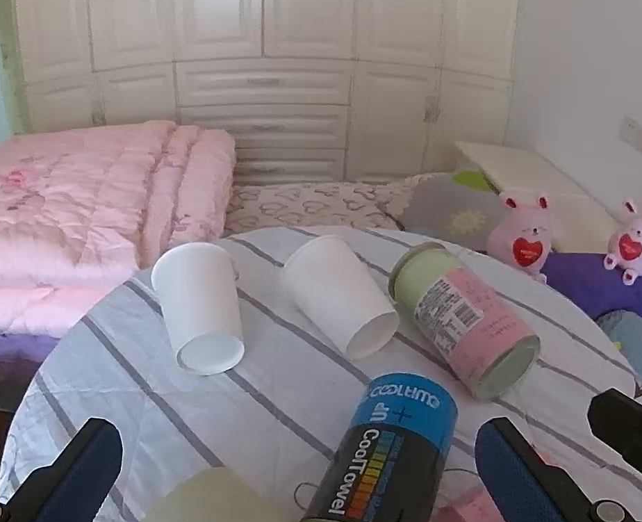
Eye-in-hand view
Q: Would you say the spot at (58, 147) lies more than 2 meters from where the camera is? Answer yes or no.
A: no
Q: Give the depth of the spot at (527, 62) relative to the camera. Report lengths in meters.
A: ~1.66 meters
Q: closer to camera: the spot at (306, 144) or the spot at (174, 387)?
A: the spot at (174, 387)
Q: How much deeper does the spot at (390, 45) sit in the image than the spot at (454, 395), in meters?
A: ~1.43 meters
Q: Camera-to-spot at (43, 229) range, in meters?
A: ~0.77 meters
Q: The spot at (174, 387) to the spot at (390, 45), how far, in meters?
A: ~1.84 meters
